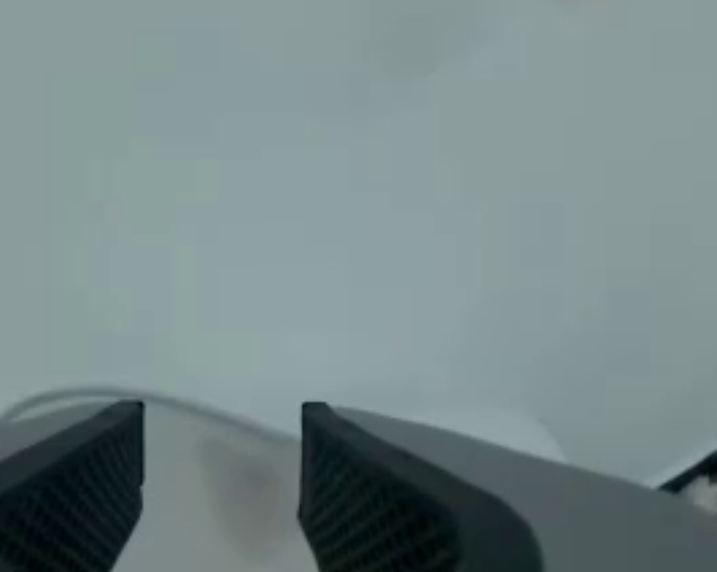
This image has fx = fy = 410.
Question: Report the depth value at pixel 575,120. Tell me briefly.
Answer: Close to 0.368 meters.

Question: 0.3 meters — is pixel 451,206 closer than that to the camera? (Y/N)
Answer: N

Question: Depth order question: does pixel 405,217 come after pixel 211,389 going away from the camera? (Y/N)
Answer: N

